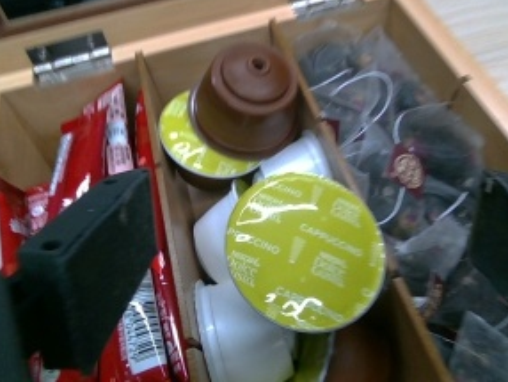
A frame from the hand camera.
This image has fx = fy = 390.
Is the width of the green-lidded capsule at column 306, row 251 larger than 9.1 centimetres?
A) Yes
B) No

B)

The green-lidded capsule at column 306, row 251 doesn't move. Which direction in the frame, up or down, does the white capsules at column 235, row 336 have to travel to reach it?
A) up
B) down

A)

